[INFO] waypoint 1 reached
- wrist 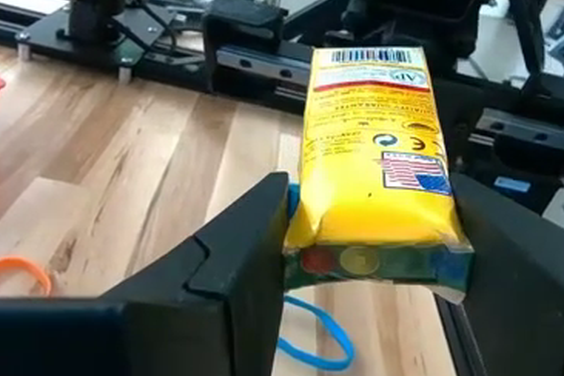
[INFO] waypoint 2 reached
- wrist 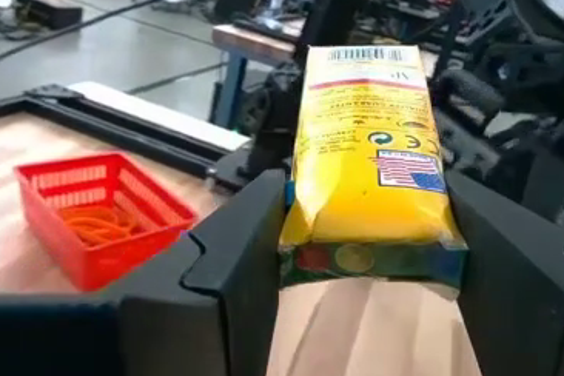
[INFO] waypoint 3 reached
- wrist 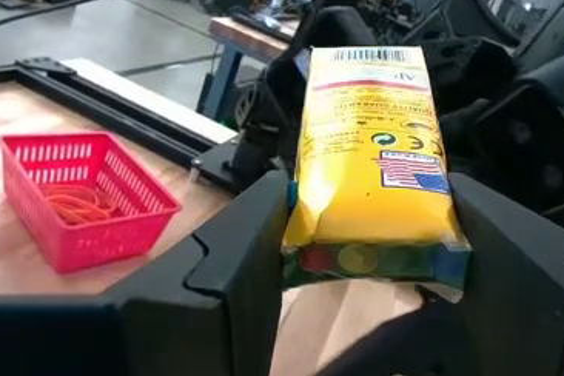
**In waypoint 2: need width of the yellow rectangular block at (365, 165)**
About 3.0 cm.

